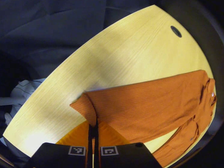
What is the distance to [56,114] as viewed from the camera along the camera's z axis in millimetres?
130

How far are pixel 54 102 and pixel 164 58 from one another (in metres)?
0.24

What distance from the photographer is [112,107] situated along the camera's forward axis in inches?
5.96

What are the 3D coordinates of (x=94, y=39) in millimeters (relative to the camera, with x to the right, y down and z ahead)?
(-29, -90, 152)

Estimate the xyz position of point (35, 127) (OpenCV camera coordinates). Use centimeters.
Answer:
(-13.7, 9.4, 11.8)

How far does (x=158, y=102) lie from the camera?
17.4 centimetres

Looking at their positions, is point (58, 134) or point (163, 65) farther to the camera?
point (163, 65)

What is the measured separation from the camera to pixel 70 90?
13.7cm

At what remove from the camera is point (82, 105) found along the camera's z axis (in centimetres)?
13.6

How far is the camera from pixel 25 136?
110mm

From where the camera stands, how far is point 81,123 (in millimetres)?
121

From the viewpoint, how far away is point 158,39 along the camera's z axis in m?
0.19

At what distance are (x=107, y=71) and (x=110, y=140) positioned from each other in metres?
0.11

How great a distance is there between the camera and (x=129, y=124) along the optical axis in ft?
0.51

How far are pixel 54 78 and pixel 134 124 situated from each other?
16.4 cm

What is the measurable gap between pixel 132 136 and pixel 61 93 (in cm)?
15.5

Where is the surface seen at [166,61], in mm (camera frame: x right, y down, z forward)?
(124, -55, 187)

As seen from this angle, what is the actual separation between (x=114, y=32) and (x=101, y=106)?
0.512 ft

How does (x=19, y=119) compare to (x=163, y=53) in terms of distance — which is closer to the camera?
(x=19, y=119)

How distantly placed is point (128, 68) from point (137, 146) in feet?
0.43
